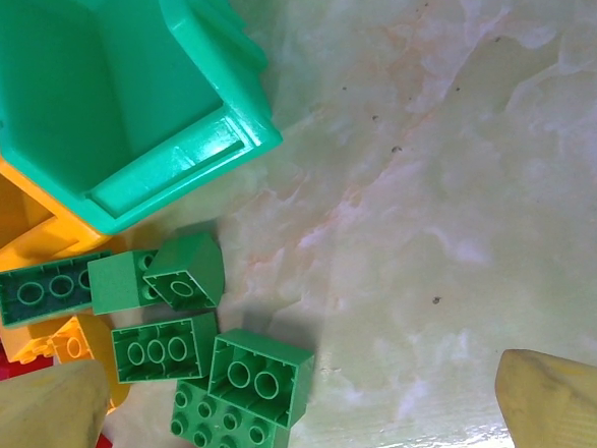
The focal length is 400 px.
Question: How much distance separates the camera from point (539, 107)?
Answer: The camera sees point (539, 107) at a depth of 163 millimetres.

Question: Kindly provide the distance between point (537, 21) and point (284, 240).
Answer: Point (537, 21) and point (284, 240) are 150 millimetres apart.

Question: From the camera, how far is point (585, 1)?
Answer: The camera depth at point (585, 1) is 157 millimetres.

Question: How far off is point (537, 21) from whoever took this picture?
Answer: The distance between the lens and point (537, 21) is 164 millimetres.

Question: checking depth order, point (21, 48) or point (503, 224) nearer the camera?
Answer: Comparing point (21, 48) with point (503, 224), the nearer to the camera is point (503, 224).

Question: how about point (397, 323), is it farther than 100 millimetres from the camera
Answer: yes

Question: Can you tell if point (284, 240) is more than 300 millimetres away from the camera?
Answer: no

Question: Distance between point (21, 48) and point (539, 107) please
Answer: Measured in 3D, the distance from point (21, 48) to point (539, 107) is 259 millimetres.

